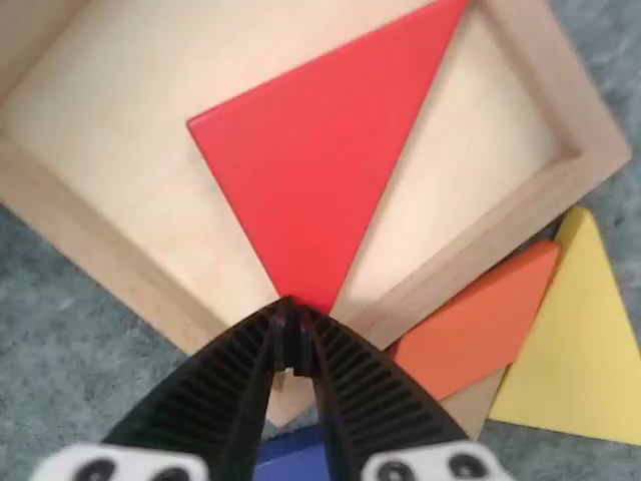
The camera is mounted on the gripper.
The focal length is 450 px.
Tell me the distance from the viewpoint to the spot at (336, 74).
Answer:
Somewhere near 105 mm.
distance the square wooden tray @ (90, 239) and the spot at (155, 219)
Answer:
Looks like 16 mm.
Which lies at a shorter distance from the camera: the spot at (155, 219) or the spot at (596, 393)?
Answer:
The closer one is the spot at (155, 219).
Which of the square wooden tray @ (90, 239) or the spot at (58, 396) is the shorter distance from the camera?
Answer:
It's the square wooden tray @ (90, 239).
Tell me the distance from the viewpoint to the spot at (56, 224).
Answer:
It's about 112 mm away.
In this picture, how far from the camera is the spot at (563, 15)?
Answer:
I'd estimate 110 mm.
